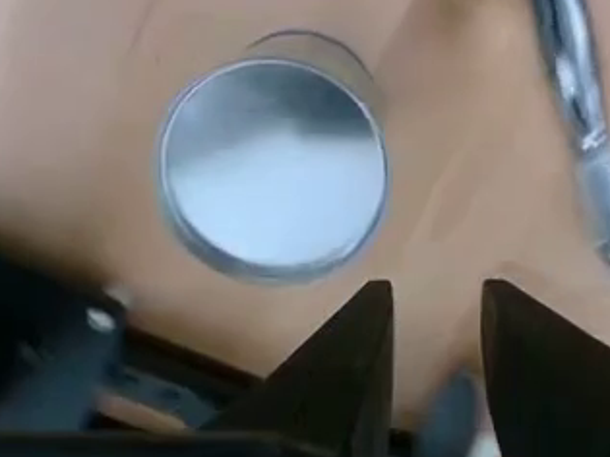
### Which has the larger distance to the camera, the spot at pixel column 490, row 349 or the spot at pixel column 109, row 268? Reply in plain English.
The spot at pixel column 109, row 268 is the farther one.

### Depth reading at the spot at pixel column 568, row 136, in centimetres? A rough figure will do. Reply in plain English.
Somewhere near 27 centimetres.

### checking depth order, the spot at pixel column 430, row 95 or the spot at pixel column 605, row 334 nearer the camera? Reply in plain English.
The spot at pixel column 430, row 95 sits closer.

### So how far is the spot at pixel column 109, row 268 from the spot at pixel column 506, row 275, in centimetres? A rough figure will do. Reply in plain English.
19 centimetres

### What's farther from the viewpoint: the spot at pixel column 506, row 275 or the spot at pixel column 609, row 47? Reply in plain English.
The farther one is the spot at pixel column 506, row 275.

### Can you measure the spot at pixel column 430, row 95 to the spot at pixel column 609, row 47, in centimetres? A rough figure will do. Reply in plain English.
Estimated: 8 centimetres.

